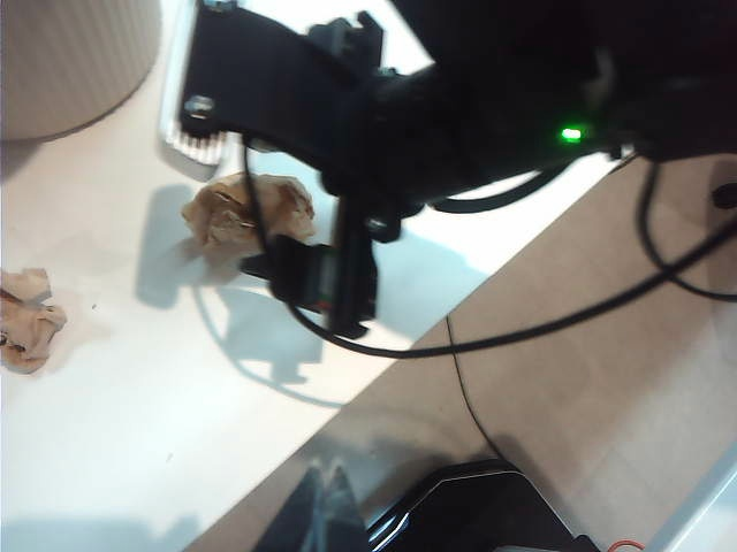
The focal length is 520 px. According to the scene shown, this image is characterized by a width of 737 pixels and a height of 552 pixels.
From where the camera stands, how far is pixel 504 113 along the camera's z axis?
176 millimetres

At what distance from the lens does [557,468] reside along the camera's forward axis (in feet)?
3.632

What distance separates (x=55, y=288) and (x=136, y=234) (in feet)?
0.181

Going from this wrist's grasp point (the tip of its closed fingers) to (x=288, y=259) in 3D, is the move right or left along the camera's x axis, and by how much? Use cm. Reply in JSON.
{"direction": "left", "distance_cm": 3.0}

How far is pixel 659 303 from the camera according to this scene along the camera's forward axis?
49.88 inches

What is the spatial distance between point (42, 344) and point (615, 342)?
118.6 centimetres

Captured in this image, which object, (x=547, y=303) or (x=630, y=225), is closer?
(x=547, y=303)

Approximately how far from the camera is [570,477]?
3.636 ft

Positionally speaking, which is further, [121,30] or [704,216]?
[704,216]

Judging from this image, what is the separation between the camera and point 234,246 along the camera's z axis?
1.092ft

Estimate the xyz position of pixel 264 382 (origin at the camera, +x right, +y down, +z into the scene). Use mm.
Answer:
(-69, 64, 318)

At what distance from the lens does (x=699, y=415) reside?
121.1cm

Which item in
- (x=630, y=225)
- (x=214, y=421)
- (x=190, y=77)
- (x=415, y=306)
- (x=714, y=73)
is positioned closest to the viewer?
(x=714, y=73)

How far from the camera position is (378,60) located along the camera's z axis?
0.262 m

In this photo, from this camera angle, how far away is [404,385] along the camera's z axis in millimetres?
1091

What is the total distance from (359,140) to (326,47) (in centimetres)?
4.6

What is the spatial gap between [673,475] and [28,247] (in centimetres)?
128.8

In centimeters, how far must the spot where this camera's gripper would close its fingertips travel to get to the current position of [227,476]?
23.0

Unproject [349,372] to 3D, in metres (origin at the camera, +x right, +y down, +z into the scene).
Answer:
(-0.018, 0.060, 0.329)

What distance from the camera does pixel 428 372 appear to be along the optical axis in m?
1.109

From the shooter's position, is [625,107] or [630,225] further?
[630,225]

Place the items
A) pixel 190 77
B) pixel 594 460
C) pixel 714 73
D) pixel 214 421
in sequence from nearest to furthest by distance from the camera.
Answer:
pixel 714 73 → pixel 190 77 → pixel 214 421 → pixel 594 460

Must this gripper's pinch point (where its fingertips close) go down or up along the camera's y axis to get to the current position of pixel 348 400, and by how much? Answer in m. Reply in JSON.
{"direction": "down", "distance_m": 0.039}

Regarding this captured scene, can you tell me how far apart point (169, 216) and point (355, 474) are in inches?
31.80

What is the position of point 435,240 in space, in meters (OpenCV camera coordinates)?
(0.041, -0.026, 0.369)

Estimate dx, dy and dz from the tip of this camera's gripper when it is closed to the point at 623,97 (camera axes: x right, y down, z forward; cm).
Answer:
(8.2, -9.2, 6.2)

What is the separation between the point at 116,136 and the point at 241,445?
8.58 inches
